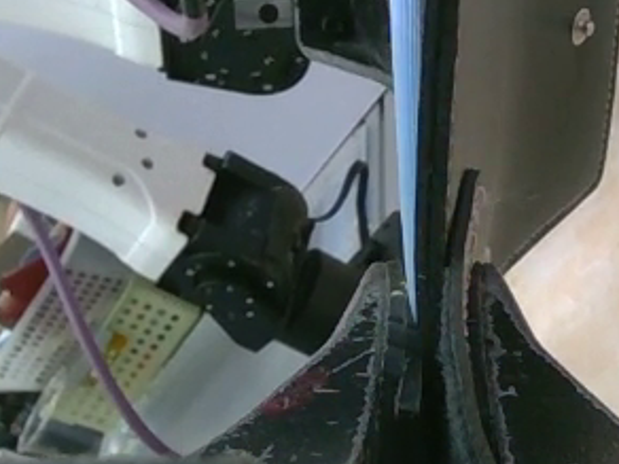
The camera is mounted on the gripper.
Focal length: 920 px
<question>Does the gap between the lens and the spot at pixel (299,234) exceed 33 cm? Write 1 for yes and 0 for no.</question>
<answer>1</answer>
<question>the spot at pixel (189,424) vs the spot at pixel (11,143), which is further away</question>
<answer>The spot at pixel (189,424).</answer>
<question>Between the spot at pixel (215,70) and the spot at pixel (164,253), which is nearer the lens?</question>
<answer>The spot at pixel (215,70).</answer>
